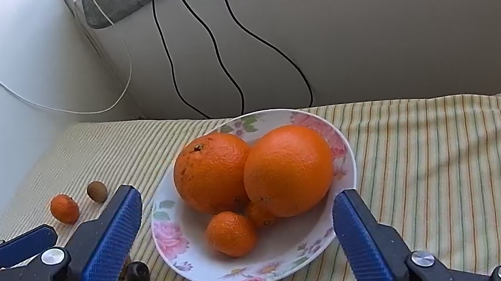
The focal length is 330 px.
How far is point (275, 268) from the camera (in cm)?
19.7
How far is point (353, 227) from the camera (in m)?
0.091
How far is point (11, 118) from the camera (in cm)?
49.2
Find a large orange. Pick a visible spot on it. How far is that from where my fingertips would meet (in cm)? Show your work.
Where the fingertips would meet: pixel (237, 197), depth: about 12.9 cm
Large orange: pixel (289, 164), depth: about 20.7 cm
Forward = object depth - fingertip depth = 20.7 - 12.9 = 7.8 cm
Right of the fingertips: about 3.5 cm
Down from the fingertips: about 0.0 cm
Straight-line distance = sqrt(forward^2 + right^2 + down^2) = sqrt(7.8^2 + 3.5^2 + 0.0^2) = 8.5 cm
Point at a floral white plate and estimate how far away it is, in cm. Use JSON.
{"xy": [289, 245], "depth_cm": 21.7}
